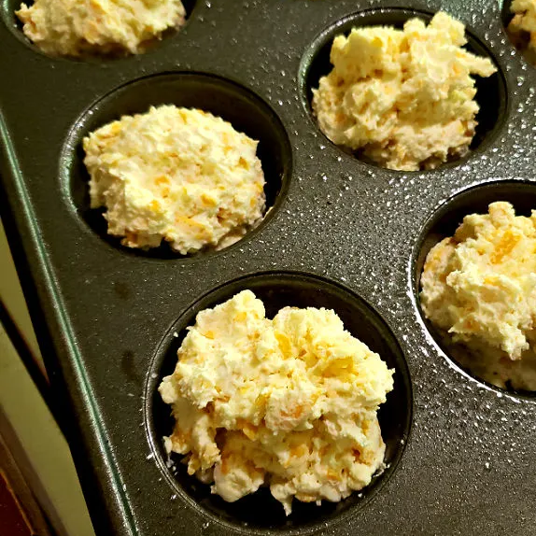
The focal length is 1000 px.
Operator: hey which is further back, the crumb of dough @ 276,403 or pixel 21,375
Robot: pixel 21,375
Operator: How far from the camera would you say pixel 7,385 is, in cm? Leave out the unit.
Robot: 32.0
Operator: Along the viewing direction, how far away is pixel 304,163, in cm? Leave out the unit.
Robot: 30.9
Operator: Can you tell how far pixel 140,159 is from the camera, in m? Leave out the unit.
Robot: 0.311
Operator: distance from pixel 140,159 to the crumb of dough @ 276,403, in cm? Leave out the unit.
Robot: 9.5
